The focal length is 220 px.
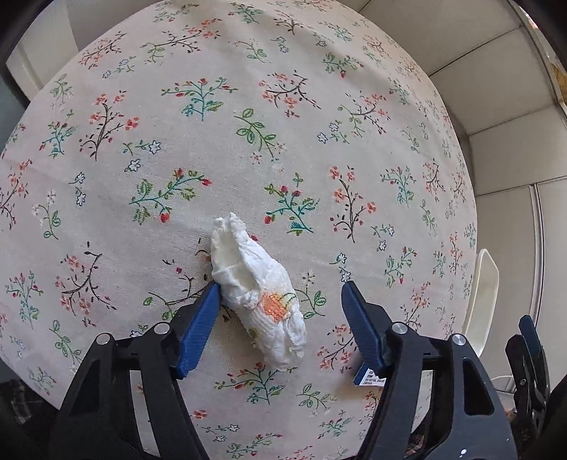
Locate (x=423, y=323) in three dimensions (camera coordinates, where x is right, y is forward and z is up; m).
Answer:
(0.163, 0.199, -0.106)

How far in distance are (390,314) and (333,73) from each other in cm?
24.8

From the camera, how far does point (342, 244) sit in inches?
6.45

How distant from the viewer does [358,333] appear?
3.50 inches

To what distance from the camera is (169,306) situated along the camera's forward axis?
116 millimetres

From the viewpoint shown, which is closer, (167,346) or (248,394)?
(167,346)

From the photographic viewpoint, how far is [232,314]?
0.130 metres

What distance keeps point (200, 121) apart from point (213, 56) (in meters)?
0.076

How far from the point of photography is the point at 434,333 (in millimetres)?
208

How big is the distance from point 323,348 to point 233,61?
25.0cm

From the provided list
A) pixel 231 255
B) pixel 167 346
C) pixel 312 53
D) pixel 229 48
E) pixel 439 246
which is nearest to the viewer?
pixel 167 346

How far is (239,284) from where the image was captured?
0.352 ft

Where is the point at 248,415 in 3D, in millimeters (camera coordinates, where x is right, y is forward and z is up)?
(-27, 124, -144)

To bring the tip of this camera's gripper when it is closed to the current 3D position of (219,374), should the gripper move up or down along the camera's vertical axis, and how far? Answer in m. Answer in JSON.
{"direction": "down", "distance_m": 0.063}

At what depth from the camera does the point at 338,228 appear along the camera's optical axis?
0.537 feet

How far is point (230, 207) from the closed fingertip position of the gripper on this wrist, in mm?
60

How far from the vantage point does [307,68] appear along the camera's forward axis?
0.555 ft

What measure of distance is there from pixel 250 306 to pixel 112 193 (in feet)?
0.371

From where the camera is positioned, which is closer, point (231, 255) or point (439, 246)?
point (231, 255)

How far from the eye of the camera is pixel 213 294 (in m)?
0.104

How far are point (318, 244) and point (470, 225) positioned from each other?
0.302m

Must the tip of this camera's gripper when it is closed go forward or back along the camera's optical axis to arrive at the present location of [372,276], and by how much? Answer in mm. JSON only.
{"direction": "forward", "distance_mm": 42}

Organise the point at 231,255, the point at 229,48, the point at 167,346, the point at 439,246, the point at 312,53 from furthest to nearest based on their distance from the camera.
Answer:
the point at 439,246, the point at 312,53, the point at 229,48, the point at 231,255, the point at 167,346

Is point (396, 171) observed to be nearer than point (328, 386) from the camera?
No

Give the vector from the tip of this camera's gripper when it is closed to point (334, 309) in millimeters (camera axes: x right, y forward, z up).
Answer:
(39, 26, -25)

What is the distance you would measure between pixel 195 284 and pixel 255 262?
0.046 m

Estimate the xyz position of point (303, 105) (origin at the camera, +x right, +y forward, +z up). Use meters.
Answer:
(0.018, 0.164, 0.107)
